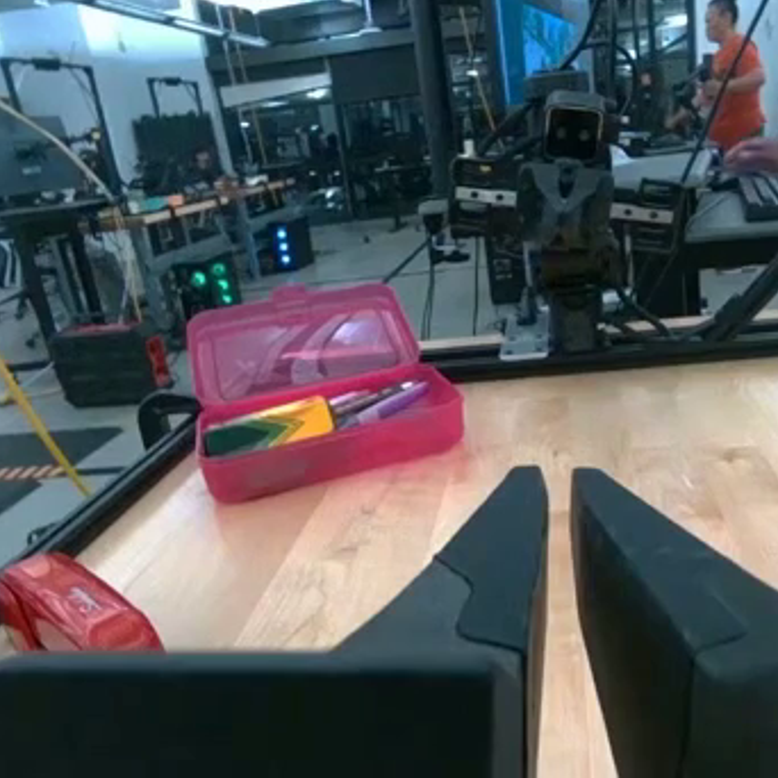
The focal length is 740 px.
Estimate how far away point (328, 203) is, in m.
4.899
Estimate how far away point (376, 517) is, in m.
0.513
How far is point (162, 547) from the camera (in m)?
0.506
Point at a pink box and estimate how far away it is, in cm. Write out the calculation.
Position in the image: (301, 344)
Endpoints: (202, 409), (418, 355)
Size in the image = sqrt((418 - 202)**2 + (409 - 355)**2) = 223 px
Physical size ~ 20.2 cm
Distance from the camera = focal length * physical size / size in the image = 740 * 20.2 / 223 = 67.0 cm
